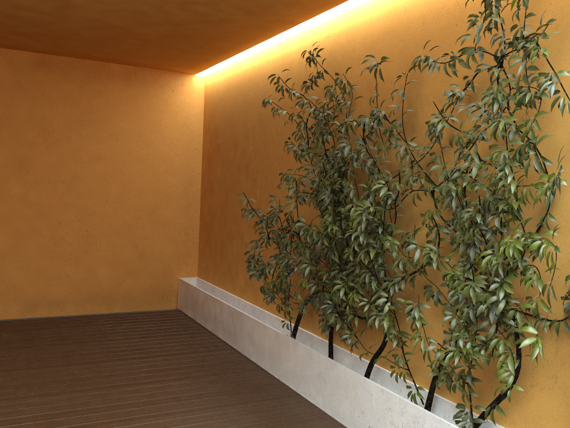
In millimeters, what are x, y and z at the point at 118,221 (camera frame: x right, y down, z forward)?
(-2025, 94, 6982)

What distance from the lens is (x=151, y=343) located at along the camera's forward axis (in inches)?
225

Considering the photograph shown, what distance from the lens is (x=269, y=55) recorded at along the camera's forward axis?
5668 mm

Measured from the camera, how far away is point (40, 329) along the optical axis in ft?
19.9

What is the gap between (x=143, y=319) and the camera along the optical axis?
669 cm

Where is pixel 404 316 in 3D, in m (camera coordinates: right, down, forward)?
(0.78, 0.67, 3.76)

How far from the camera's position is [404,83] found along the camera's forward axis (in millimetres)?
3799

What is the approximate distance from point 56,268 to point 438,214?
4.97 m

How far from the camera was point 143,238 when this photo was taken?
713 centimetres

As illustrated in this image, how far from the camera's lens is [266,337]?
198 inches

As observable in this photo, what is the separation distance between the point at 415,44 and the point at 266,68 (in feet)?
7.47

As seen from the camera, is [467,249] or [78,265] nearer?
[467,249]

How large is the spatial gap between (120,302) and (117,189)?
1377 millimetres

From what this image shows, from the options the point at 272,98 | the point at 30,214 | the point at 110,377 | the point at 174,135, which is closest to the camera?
the point at 110,377

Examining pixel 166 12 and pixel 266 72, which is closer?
pixel 166 12

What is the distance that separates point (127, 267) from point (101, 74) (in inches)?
91.8

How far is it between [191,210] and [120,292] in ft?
4.43

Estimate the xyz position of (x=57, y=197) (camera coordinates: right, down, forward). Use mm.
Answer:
(-2629, -195, 6648)

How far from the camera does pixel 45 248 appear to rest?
6.63 meters

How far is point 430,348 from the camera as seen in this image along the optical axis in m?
3.01

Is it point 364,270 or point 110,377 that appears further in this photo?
point 110,377

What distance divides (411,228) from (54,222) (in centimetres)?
456

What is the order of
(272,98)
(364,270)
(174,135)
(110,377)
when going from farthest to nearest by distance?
(174,135) > (272,98) > (110,377) > (364,270)
